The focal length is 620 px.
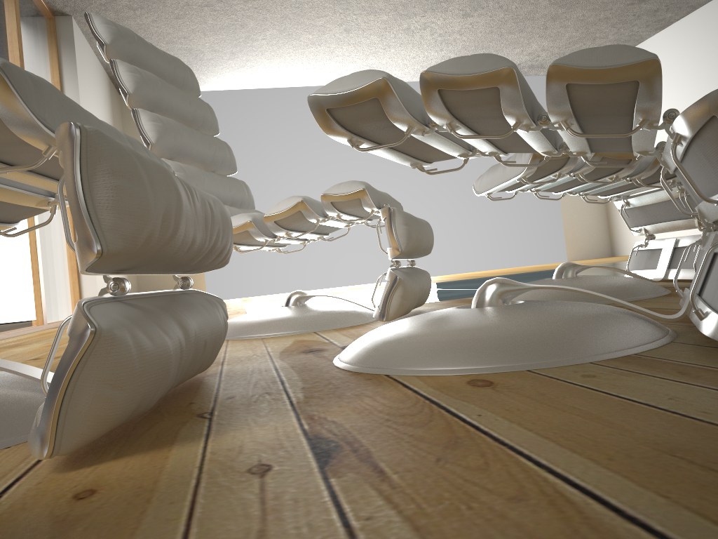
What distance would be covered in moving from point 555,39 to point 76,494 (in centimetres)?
720

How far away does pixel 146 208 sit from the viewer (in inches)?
22.9

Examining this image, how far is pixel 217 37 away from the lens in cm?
575

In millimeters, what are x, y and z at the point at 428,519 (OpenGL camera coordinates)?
(39, -152, -352)

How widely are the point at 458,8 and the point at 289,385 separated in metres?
5.49

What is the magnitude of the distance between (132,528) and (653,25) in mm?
7582

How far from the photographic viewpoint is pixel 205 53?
20.1 ft

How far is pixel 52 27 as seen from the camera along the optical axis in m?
4.94

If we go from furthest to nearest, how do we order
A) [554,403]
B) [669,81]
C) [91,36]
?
[669,81]
[91,36]
[554,403]

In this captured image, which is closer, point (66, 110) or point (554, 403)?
point (554, 403)

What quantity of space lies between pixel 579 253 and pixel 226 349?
736 cm

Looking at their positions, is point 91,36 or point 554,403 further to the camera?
point 91,36

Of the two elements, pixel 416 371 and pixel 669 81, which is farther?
pixel 669 81

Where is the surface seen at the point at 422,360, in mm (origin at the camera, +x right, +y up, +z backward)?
(86, -148, -840)

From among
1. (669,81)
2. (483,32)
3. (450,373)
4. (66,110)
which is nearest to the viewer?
(66,110)

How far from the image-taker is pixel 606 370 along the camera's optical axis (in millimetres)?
722

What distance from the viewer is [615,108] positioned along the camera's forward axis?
30.6 inches

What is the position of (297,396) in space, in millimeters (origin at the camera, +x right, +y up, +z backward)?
(-76, -179, -768)

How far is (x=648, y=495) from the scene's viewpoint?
353 millimetres

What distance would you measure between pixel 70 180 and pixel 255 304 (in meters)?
3.99

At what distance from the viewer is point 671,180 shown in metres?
1.67

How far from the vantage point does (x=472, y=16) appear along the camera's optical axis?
5.91 metres

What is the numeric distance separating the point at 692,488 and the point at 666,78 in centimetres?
756
